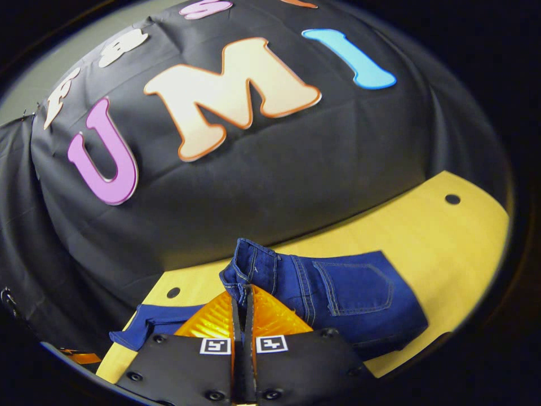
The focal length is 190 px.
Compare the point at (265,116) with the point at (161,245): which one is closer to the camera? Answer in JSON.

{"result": "point at (265,116)"}

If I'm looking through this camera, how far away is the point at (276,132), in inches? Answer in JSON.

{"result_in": 14.9}

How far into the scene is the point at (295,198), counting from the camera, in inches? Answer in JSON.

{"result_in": 17.5}

